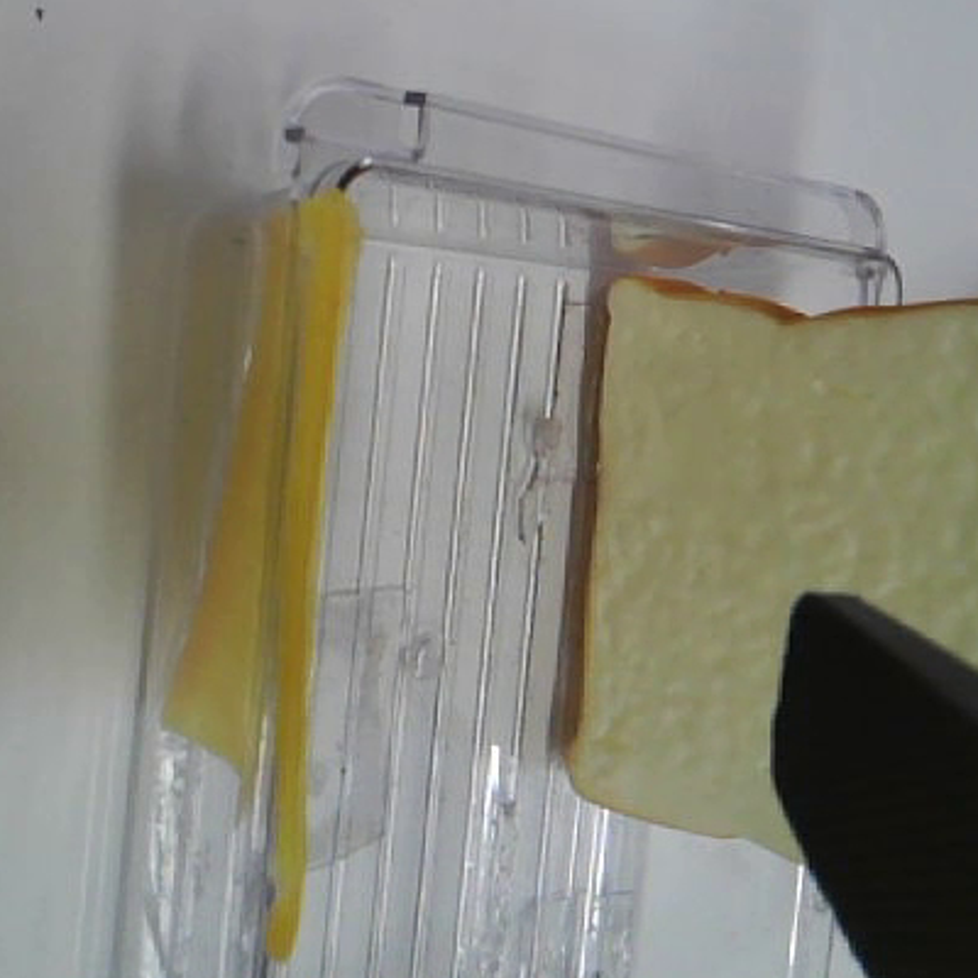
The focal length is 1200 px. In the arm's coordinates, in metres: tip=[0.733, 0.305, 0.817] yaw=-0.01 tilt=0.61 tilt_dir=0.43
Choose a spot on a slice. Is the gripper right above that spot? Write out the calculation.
Slice: at (918, 460)
Going straight down, the gripper lands at: (36, 509)
Offset right in the image ≈ 0.129 m
Offset up in the image ≈ 0.007 m
Image right, in the arm's axes = (cos(yaw), sin(yaw)) = (cos(-0.01), sin(-0.01)) = (1.000, -0.010)
Image up, in the arm's axes = (-sin(yaw), cos(yaw)) = (0.010, 1.000)
Move = offset right * image right + offset up * image up = 0.129 * (1.000, -0.010) + 0.007 * (0.010, 1.000) = (0.129, 0.006) m
Target = tip + move = (0.733, 0.305) + (0.129, 0.006) = (0.862, 0.311) m
Length of the move = sqrt(0.129^2 + 0.006^2) = 0.129 m
Lined up (within 0.02 m)? 0.129 >= 0.02, so no
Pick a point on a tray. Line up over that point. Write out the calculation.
Tray: at (468, 886)
Going straight down, the gripper lands at: (36, 509)
Offset right in the image ≈ 0.090 m
Offset up in the image ≈ -0.089 m
Image right, in the arm's axes = (cos(yaw), sin(yaw)) = (cos(-0.01), sin(-0.01)) = (1.000, -0.010)
Image up, in the arm's axes = (-sin(yaw), cos(yaw)) = (0.010, 1.000)
Move = offset right * image right + offset up * image up = 0.090 * (1.000, -0.010) + (-0.089) * (0.010, 1.000) = (0.089, -0.090) m
Target = tip + move = (0.733, 0.305) + (0.089, -0.090) = (0.822, 0.215) m
Length of the move = sqrt(0.089^2 + (-0.090)^2) = 0.127 m
Lined up before the move (within 0.02 m)? 0.127 >= 0.02, so no
